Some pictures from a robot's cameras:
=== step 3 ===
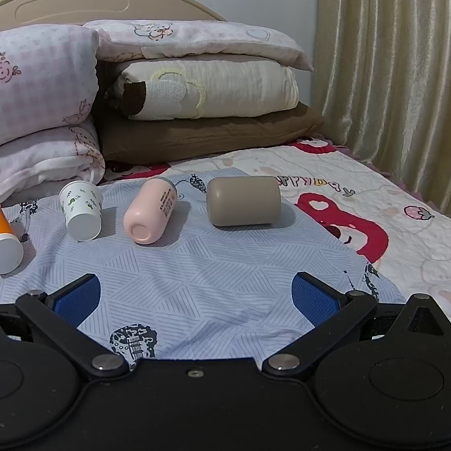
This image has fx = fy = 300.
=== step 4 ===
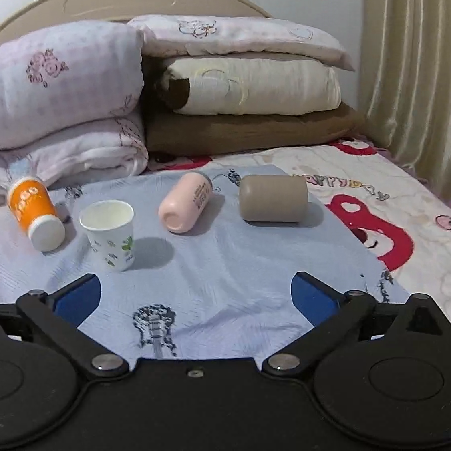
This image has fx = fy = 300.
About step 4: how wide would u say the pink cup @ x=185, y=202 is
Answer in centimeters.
It measures about 6 cm.
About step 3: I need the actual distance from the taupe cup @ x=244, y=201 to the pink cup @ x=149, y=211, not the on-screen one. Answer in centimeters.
Close to 14 cm.
